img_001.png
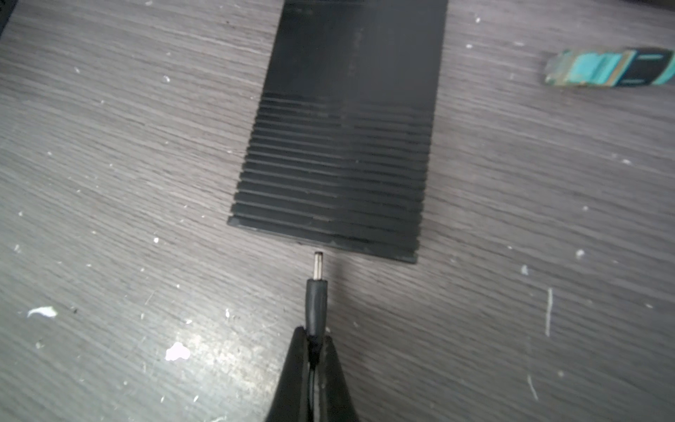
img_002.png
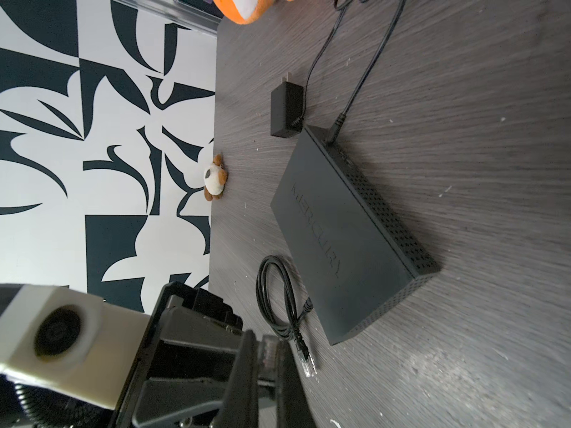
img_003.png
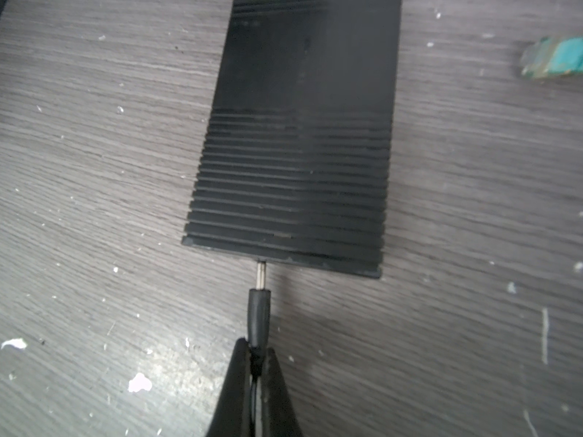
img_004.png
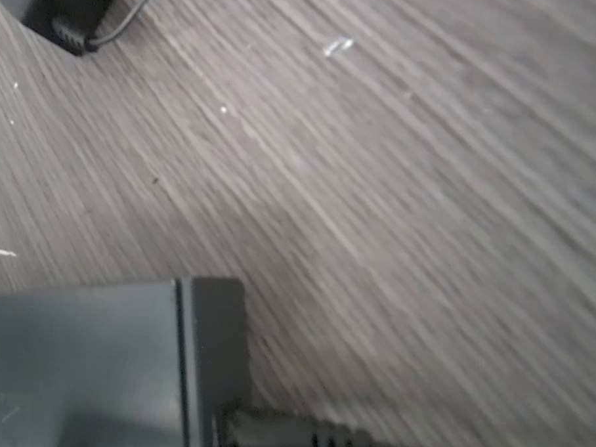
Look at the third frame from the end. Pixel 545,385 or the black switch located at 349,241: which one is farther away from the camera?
The black switch located at 349,241.
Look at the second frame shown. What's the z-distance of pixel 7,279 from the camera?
51.5 cm.
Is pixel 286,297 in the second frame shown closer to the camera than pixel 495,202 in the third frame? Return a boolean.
False
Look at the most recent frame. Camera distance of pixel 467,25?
10.0 cm.
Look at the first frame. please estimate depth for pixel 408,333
9.5 cm.
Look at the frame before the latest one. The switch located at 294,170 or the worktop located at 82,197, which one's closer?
The switch.
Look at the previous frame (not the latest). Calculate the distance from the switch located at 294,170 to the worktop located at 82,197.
12.0 cm.
